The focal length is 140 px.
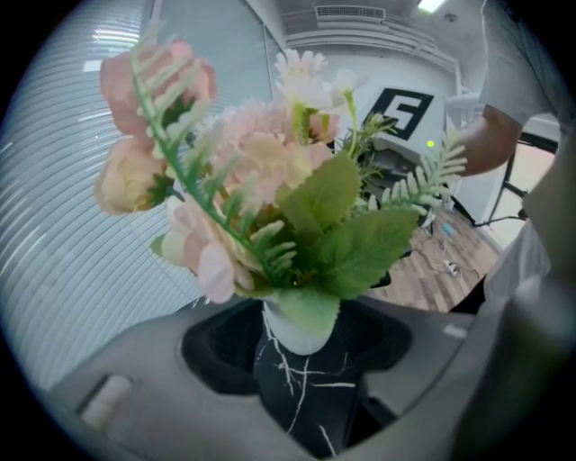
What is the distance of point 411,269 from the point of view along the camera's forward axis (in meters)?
1.130

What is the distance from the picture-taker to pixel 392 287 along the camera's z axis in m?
1.050

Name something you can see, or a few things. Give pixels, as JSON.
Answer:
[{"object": "small white pot", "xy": [292, 332]}]
